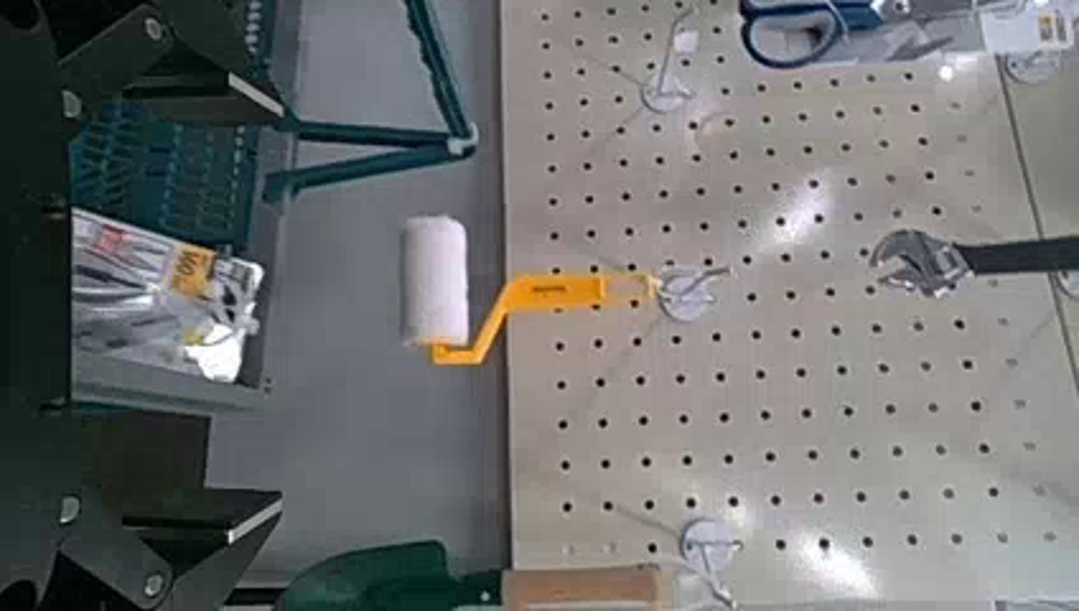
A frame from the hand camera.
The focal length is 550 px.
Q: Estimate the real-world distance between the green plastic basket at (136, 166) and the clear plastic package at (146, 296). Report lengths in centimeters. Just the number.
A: 12.4
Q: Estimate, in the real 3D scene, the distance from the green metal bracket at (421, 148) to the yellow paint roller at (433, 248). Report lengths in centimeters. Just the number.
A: 5.7
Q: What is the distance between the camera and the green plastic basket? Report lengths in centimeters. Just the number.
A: 33.0
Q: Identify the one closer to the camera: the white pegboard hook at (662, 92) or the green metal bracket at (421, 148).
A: green metal bracket
